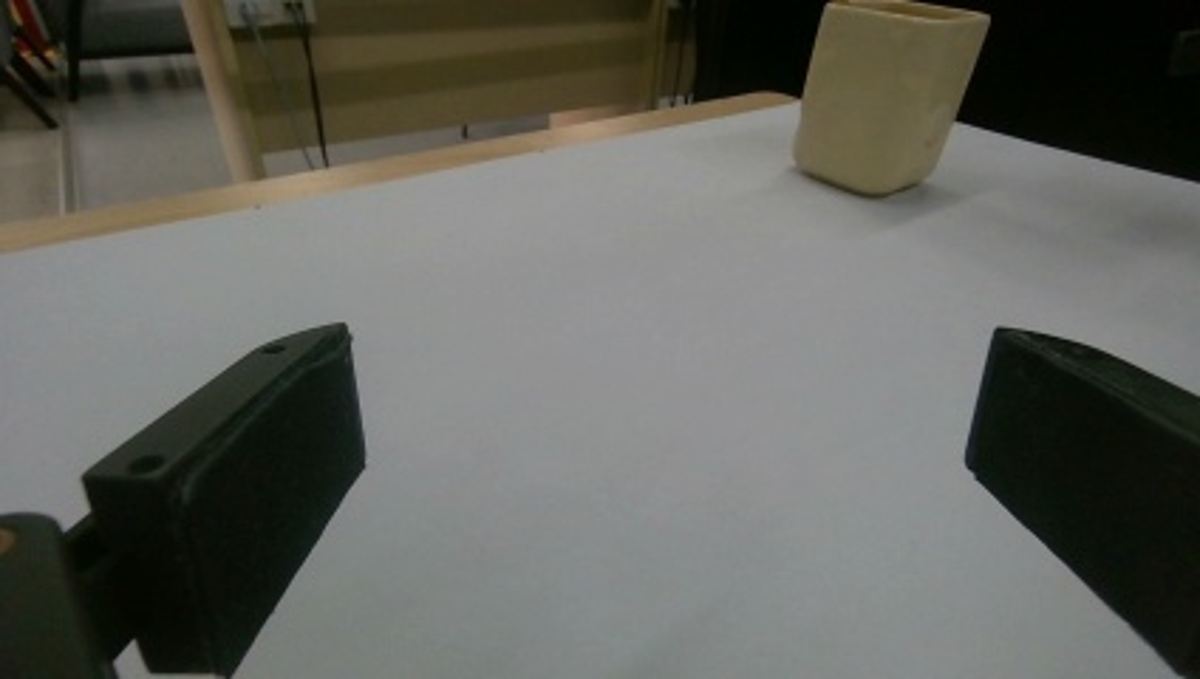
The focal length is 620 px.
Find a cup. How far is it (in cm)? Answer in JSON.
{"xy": [890, 94], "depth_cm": 37.9}
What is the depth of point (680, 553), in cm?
18.3
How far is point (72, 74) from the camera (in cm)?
284.6
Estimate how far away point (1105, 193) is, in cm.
44.6
